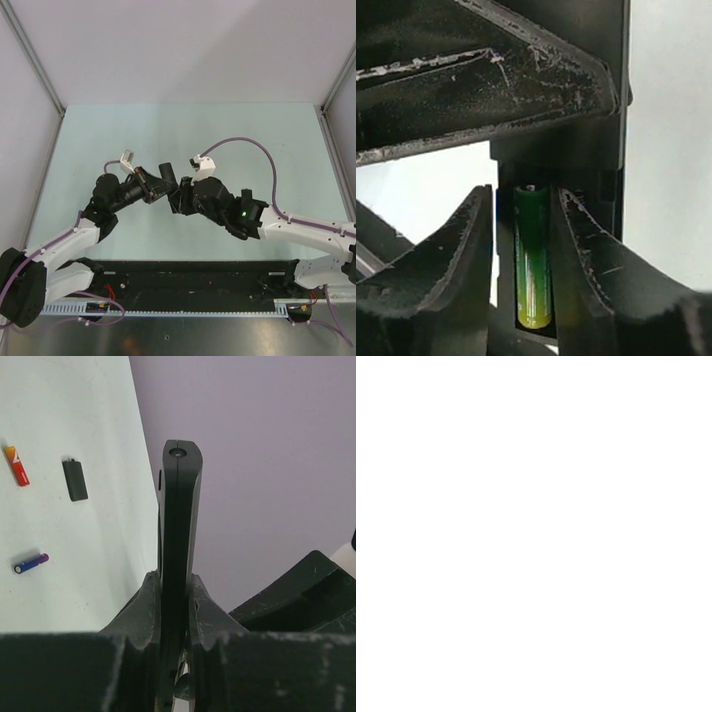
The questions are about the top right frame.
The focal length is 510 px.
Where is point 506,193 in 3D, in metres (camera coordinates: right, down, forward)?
(-0.008, 0.004, 0.150)

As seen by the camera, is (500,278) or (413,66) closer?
(413,66)

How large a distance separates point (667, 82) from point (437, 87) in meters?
0.233

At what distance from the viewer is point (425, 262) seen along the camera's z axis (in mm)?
91

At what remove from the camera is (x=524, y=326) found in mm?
154

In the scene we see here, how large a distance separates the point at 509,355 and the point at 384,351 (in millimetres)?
349

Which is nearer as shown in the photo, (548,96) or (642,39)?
(548,96)

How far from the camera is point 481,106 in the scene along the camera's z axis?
0.442 feet

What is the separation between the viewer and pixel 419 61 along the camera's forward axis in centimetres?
13.3

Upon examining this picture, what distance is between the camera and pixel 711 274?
31.1 centimetres

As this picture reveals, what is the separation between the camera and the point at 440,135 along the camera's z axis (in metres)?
0.136

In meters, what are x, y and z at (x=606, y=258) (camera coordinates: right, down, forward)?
(0.013, 0.014, 0.093)

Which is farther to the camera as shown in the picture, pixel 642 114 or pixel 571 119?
pixel 642 114

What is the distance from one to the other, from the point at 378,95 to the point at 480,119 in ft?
0.108

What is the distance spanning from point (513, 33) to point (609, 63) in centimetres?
2.6

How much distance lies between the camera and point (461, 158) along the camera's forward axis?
41.1 cm

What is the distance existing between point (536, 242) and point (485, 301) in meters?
0.036

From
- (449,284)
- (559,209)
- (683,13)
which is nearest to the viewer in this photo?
(449,284)

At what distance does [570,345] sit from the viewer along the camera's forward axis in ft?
0.279

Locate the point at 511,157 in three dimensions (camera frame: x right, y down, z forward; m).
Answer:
(-0.006, -0.006, 0.145)

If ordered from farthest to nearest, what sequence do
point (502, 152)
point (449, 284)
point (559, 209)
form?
point (502, 152), point (559, 209), point (449, 284)

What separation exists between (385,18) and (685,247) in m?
0.243

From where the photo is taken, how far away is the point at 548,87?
128 millimetres
